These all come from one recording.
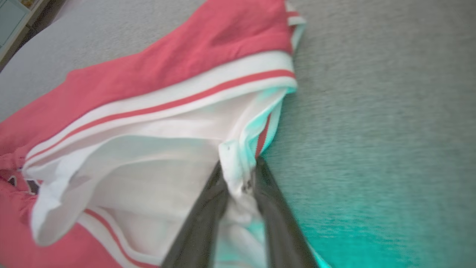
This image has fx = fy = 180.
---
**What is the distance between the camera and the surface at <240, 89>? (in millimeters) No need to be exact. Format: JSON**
{"result_mm": 92}

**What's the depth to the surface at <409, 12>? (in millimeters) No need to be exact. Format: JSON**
{"result_mm": 90}

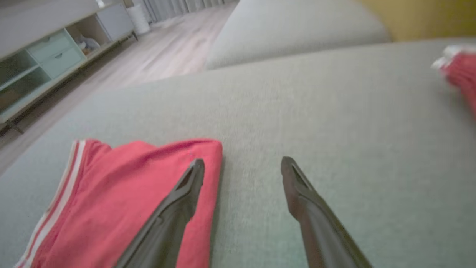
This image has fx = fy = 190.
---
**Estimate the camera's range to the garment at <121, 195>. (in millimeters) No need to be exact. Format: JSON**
{"result_mm": 195}

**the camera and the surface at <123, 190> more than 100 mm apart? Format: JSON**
{"result": true}

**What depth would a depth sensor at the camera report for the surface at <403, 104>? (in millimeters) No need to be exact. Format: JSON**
{"result_mm": 226}

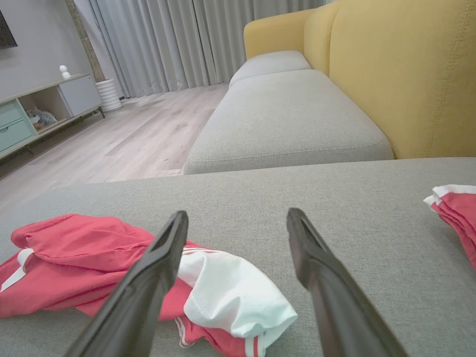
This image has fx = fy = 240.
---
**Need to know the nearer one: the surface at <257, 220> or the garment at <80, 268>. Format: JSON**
{"result": "garment at <80, 268>"}

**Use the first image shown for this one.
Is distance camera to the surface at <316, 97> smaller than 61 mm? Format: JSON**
{"result": false}

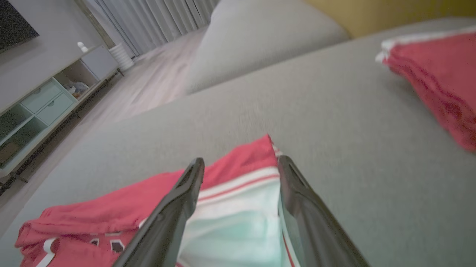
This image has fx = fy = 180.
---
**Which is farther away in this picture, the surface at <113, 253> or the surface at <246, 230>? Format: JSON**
{"result": "surface at <113, 253>"}

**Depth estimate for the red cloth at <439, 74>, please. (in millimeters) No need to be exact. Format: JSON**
{"result_mm": 165}

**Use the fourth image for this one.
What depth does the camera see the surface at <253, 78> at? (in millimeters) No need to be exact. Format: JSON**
{"result_mm": 385}

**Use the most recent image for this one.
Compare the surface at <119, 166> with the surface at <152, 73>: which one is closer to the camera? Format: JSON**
{"result": "surface at <119, 166>"}

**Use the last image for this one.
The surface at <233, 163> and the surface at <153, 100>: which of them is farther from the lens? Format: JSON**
{"result": "surface at <153, 100>"}

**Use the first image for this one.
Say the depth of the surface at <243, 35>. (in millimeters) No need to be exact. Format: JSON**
{"result_mm": 98}

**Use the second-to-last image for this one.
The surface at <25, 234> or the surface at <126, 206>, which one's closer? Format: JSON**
{"result": "surface at <25, 234>"}

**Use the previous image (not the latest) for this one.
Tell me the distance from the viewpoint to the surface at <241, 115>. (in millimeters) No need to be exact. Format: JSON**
{"result_mm": 848}

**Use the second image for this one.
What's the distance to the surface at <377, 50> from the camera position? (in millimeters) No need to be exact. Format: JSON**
{"result_mm": 344}

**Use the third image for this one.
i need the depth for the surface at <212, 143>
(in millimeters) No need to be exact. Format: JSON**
{"result_mm": 719}

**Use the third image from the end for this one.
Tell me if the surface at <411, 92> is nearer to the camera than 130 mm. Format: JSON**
{"result": false}

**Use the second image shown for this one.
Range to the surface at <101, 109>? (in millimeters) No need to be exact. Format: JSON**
{"result_mm": 446}

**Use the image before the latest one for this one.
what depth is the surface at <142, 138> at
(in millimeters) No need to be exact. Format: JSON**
{"result_mm": 2030}

